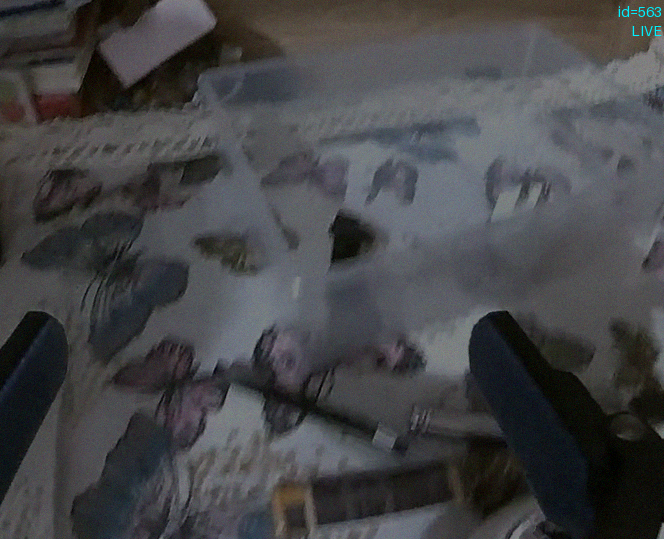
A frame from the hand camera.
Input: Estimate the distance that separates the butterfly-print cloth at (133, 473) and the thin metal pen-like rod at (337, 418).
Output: ~0.090 metres
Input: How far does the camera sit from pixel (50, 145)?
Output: ~0.272 metres
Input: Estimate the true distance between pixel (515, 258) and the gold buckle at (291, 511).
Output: ~0.147 metres
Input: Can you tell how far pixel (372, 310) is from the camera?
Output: ~0.214 metres
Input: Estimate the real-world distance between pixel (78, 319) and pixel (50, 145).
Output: ~0.113 metres
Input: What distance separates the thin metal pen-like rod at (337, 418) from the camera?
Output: ~0.222 metres
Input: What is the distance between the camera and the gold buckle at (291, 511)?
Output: ~0.187 metres
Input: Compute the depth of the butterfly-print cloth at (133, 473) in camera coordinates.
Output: ~0.195 metres
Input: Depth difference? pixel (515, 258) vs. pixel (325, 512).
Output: ~0.047 metres
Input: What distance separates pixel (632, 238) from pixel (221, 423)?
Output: ~0.266 metres
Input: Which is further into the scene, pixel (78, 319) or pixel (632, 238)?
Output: pixel (632, 238)
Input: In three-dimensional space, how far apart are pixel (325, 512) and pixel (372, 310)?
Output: ~0.084 metres
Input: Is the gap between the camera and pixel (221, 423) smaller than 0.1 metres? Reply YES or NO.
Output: NO
